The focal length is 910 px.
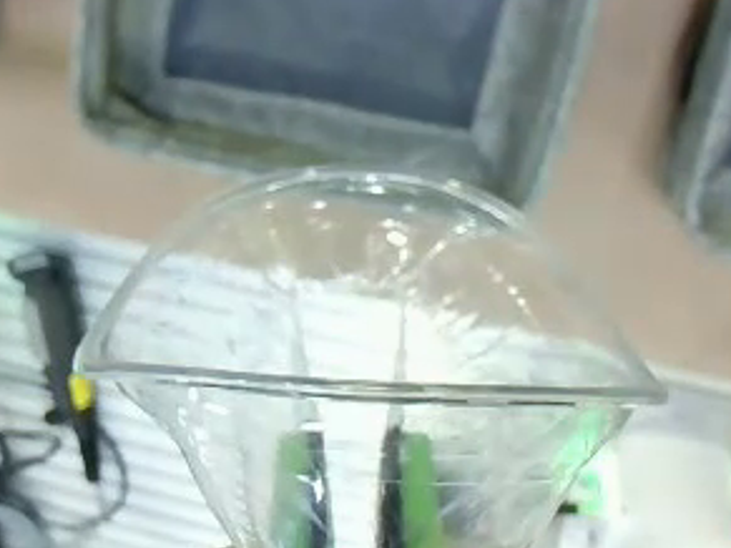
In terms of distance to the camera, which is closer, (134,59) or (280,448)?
(280,448)

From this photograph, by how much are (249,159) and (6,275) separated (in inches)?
14.66

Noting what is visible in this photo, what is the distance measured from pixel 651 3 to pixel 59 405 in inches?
25.79

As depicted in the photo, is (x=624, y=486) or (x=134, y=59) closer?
(x=134, y=59)

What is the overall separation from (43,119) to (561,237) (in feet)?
1.209

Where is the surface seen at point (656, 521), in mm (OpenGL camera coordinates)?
(206, -173, -609)

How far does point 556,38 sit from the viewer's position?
1.713 feet

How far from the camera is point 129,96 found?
23.08 inches

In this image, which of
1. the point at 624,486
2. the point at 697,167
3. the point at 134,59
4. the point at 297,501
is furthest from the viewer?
the point at 624,486

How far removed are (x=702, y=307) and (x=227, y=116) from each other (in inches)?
14.32

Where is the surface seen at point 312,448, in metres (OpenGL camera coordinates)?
(-0.006, -0.020, -0.104)

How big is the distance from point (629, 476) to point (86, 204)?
1.473 ft

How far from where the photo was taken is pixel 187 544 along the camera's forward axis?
3.203ft

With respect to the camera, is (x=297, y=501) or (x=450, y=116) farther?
(x=450, y=116)

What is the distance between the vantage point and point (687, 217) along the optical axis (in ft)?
1.744

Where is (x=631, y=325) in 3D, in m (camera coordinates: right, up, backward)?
(0.195, -0.038, -0.651)

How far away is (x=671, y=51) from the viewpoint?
559mm

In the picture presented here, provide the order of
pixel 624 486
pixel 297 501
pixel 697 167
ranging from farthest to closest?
pixel 624 486 → pixel 697 167 → pixel 297 501

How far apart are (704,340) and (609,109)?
0.643ft

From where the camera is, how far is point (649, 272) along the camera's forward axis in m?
0.631

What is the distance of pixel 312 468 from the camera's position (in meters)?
0.104

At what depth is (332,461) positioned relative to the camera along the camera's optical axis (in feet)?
0.341

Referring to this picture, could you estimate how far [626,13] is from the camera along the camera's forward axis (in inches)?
21.65
